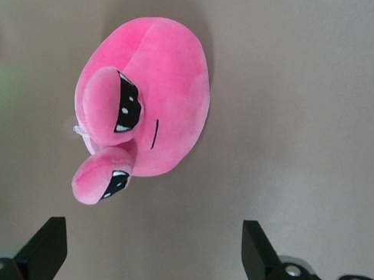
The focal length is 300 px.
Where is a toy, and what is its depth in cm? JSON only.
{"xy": [147, 106], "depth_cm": 27.0}
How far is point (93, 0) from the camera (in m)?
0.390
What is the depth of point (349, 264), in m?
0.370
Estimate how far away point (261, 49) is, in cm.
33.5
